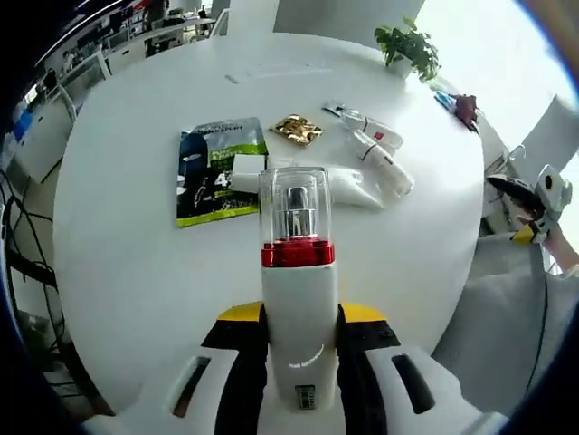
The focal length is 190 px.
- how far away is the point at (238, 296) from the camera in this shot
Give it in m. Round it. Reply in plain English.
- In this image, the depth of the point at (238, 296) is roughly 0.16 m.
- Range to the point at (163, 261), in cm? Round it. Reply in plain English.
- In this image, the depth of the point at (163, 261) is roughly 16 cm.
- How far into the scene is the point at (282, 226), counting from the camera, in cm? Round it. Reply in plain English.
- Looking through the camera, the point at (282, 226) is about 10 cm away.
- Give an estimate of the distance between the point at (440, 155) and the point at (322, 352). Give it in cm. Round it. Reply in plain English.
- A string stretched from the point at (440, 155) to the point at (322, 352) would measure 50 cm.
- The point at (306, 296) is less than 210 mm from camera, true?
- Yes
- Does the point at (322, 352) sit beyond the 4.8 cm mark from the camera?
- Yes
